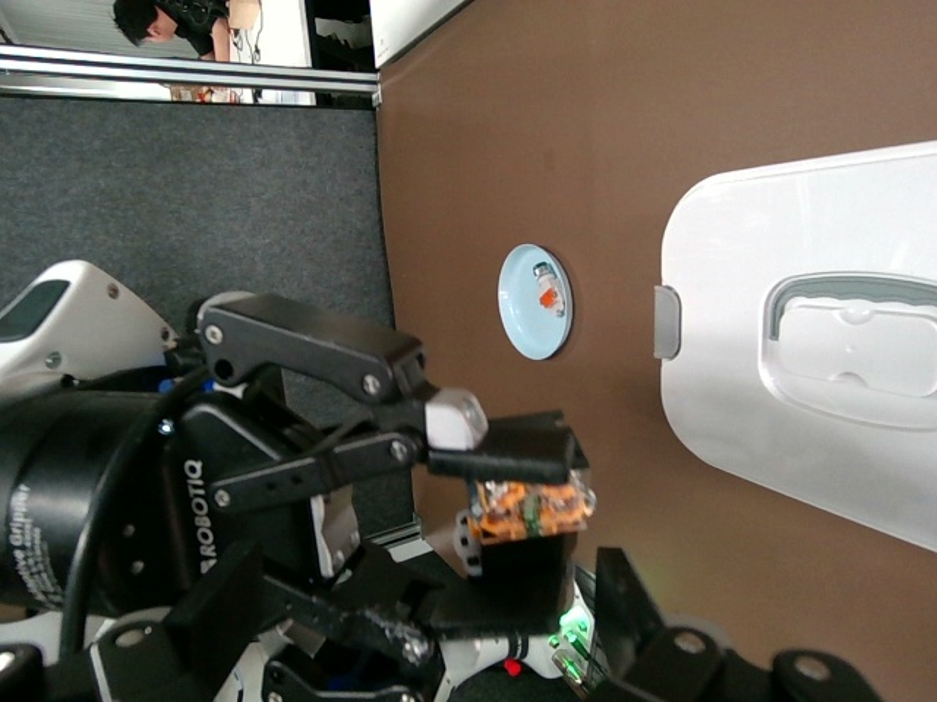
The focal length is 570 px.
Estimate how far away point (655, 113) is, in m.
0.656
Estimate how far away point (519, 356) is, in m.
0.994
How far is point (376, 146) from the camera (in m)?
1.424
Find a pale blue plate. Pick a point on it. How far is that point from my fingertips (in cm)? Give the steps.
Where the fingertips would meet: pixel (435, 559), depth ~ 16.4 cm
Pale blue plate: pixel (538, 332), depth ~ 91.1 cm
Ahead = object depth - fingertip depth = 91.1 - 16.4 = 74.7 cm
Right of the fingertips ~ 11.6 cm
Down from the fingertips ~ -9.4 cm
Distance = sqrt(ahead**2 + right**2 + down**2) = sqrt(74.7**2 + 11.6**2 + (-9.4)**2) = 76.2 cm
